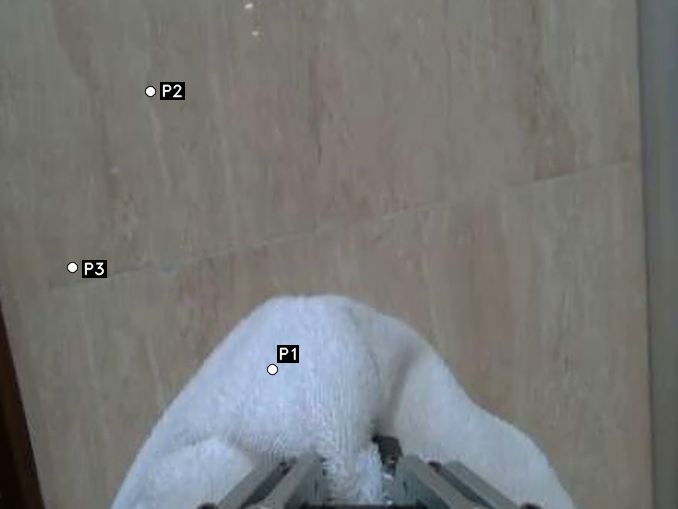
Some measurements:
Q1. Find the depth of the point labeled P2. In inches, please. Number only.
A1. 14.1

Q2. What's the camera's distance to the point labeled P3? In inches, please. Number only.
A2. 14.2

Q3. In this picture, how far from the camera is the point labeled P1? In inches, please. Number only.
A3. 7.4

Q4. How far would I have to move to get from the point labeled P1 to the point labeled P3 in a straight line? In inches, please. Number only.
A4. 9.9

